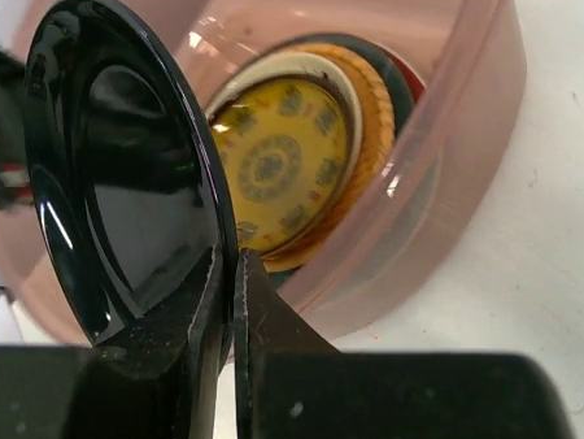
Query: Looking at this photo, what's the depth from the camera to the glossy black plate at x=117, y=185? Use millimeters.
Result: 207 millimeters
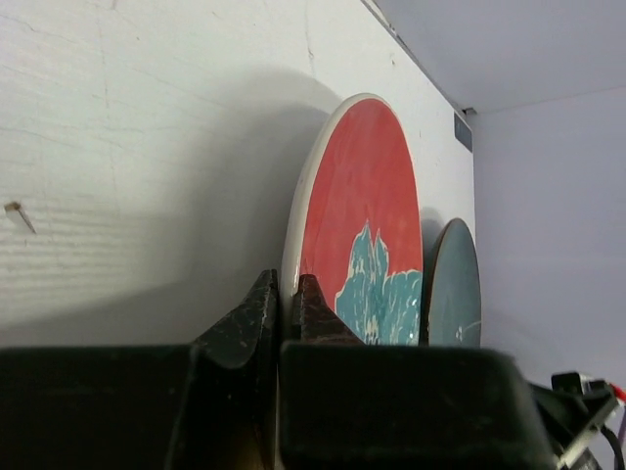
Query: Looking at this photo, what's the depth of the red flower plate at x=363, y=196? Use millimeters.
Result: 219 millimeters
